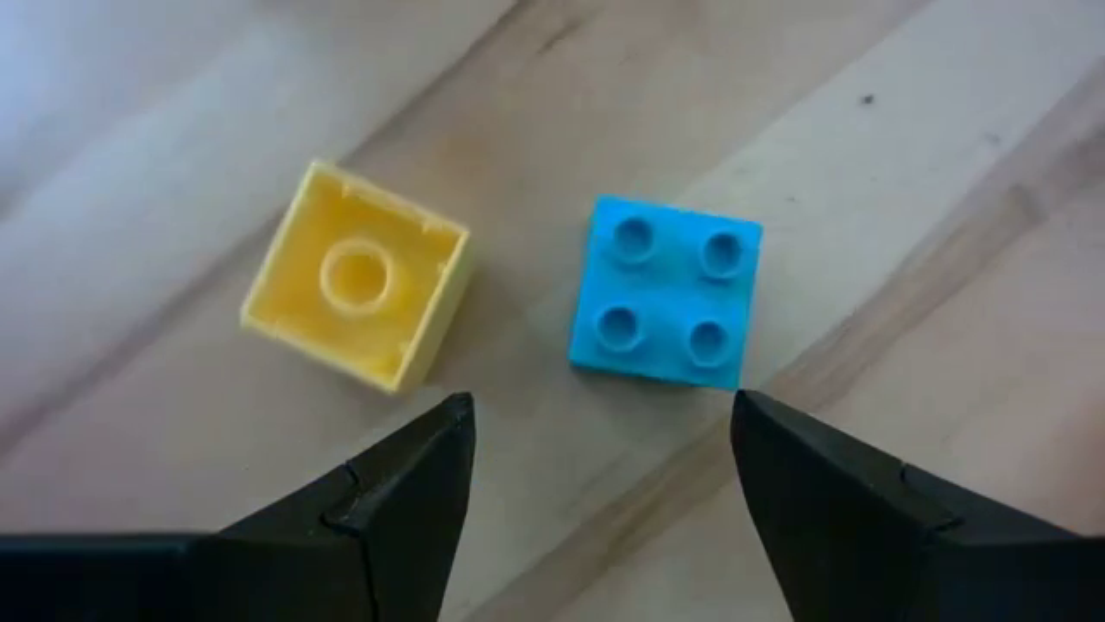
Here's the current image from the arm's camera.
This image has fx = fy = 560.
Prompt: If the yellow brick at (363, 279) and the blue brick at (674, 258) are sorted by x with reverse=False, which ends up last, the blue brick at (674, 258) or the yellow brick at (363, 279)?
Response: the blue brick

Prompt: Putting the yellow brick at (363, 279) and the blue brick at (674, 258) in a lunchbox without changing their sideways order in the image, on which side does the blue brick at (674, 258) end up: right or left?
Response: right

